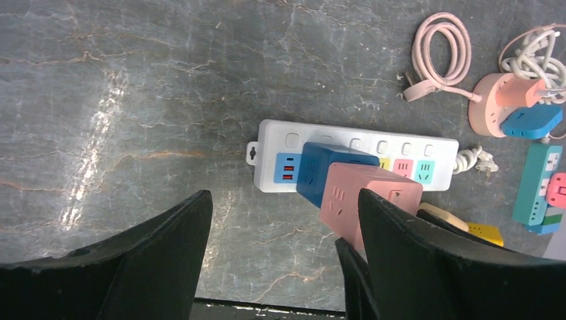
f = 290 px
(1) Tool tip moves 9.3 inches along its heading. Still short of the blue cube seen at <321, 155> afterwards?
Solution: no
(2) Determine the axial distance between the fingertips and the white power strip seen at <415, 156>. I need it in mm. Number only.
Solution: 172
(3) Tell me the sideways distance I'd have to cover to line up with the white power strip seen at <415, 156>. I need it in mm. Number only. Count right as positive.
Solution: 177
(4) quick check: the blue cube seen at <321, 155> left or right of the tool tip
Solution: right
